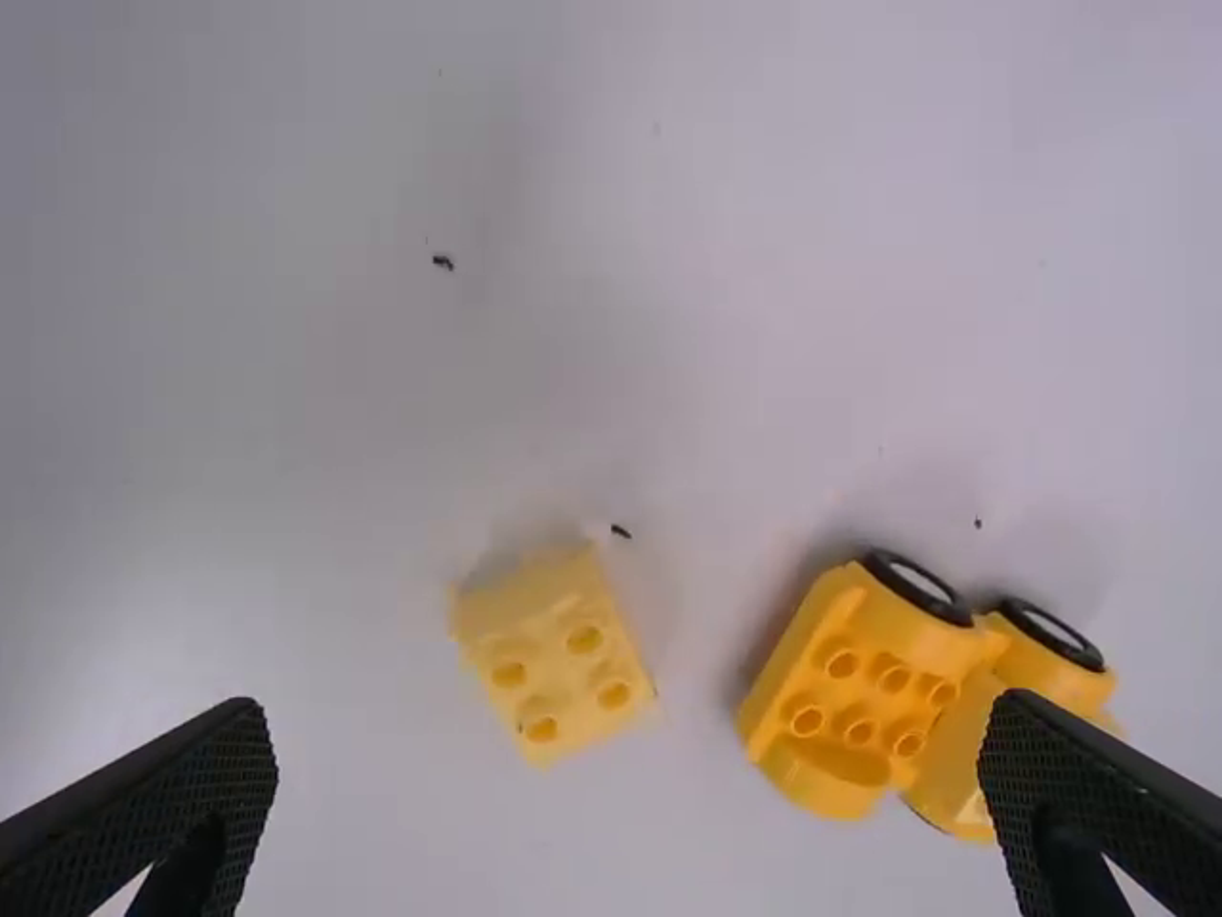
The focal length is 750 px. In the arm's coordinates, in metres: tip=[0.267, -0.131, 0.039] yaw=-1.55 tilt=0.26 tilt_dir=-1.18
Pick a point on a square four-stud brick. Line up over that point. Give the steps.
Square four-stud brick: pixel (558, 656)
Going straight down, the gripper lands at: (548, 511)
Offset right in the image ≈ -0.001 m
Offset up in the image ≈ -0.022 m
Image right, in the arm's axes = (cos(yaw), sin(yaw)) = (cos(-1.55), sin(-1.55)) = (0.021, -1.000)
Image up, in the arm's axes = (-sin(yaw), cos(yaw)) = (1.000, 0.021)
Move = offset right × image right + offset up × image up = -0.001 × (0.021, -1.000) + (-0.022) × (1.000, 0.021) = (-0.022, 0.001) m
New position = tip + move = (0.267, -0.131) + (-0.022, 0.001) = (0.245, -0.130) m
Length of the move = √((-0.022)² + 0.001²) = 0.022 m
Lined up to begin with (within 0.02 m)? 0.022 ≥ 0.02, so no
